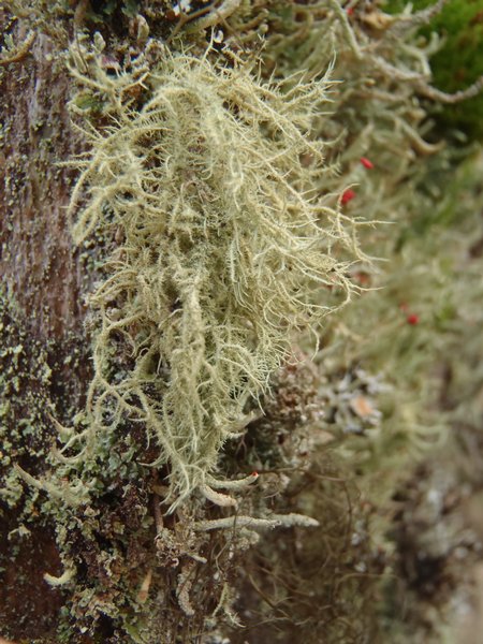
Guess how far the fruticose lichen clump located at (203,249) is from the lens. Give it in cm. That's 11 cm.
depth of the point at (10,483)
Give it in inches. Roughly 5 in.
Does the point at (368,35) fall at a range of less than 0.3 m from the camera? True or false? true
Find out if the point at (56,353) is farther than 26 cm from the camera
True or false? false
